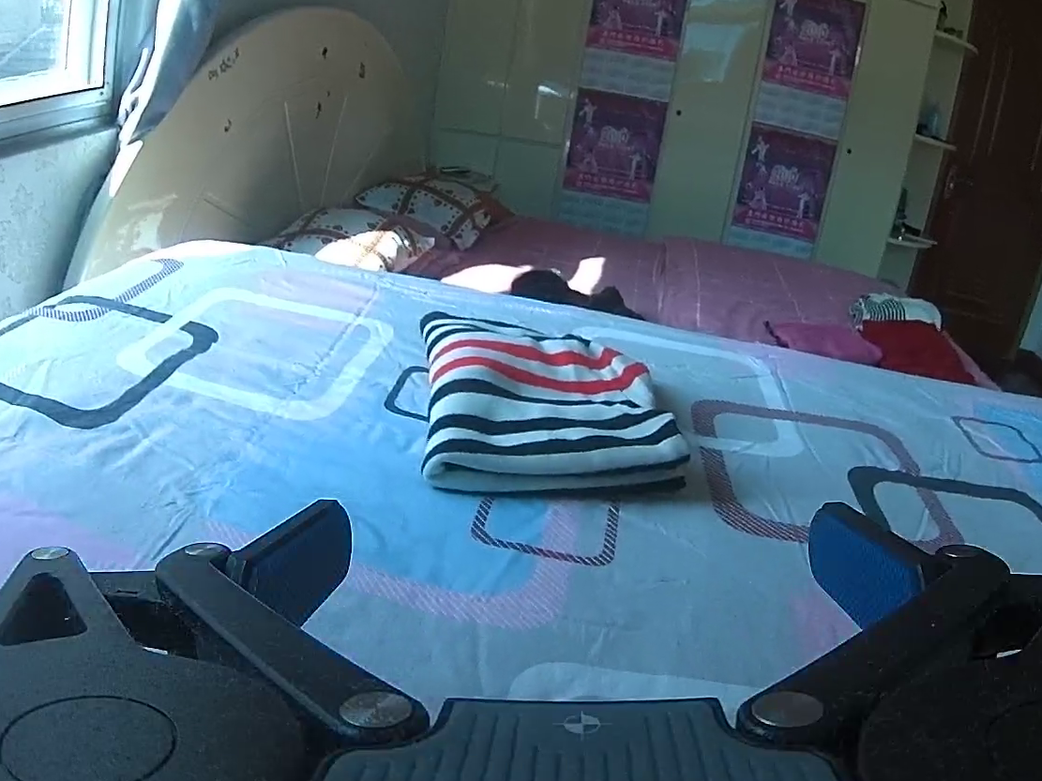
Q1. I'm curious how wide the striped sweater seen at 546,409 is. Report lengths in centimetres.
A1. about 21.1cm

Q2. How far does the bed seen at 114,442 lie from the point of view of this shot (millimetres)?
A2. about 490mm

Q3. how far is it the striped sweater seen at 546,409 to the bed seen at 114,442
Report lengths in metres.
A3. about 0.378m

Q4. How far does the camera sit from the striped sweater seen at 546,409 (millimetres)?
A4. about 608mm

